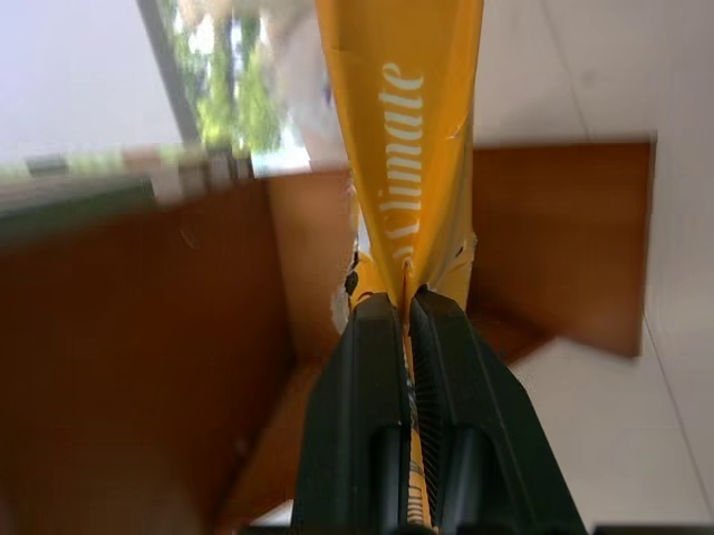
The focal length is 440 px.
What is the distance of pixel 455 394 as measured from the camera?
0.217ft

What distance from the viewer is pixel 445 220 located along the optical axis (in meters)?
0.095

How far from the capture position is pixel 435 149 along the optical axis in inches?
3.59

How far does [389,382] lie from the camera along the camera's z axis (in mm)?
67

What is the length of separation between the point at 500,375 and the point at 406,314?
30mm

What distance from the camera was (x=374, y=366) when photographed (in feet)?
0.226

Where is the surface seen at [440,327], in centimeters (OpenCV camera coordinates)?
(1.5, 1.0, 7.7)

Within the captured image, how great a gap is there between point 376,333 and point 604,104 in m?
0.280

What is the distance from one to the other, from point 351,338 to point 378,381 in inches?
0.42

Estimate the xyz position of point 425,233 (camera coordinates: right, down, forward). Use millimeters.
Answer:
(14, -8, 93)

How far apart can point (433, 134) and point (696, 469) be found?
0.357 metres

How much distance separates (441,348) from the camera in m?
0.073

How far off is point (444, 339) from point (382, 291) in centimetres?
2.6

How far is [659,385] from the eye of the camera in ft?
1.015

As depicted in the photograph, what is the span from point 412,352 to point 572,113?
0.907 feet

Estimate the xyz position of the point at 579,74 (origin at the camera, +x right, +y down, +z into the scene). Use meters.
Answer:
(0.146, -0.128, 0.285)

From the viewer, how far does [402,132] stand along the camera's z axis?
0.089 metres

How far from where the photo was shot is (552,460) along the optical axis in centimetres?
6.1
